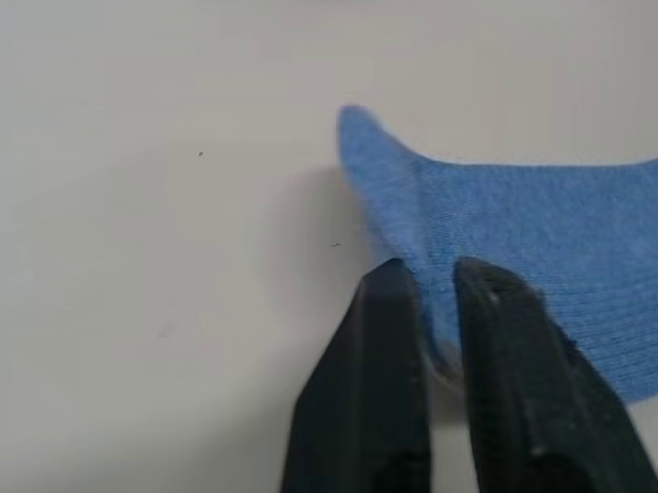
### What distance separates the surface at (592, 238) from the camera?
0.149 m

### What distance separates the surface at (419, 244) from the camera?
0.106 m

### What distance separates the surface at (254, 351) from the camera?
0.128 m

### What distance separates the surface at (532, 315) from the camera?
0.075 m

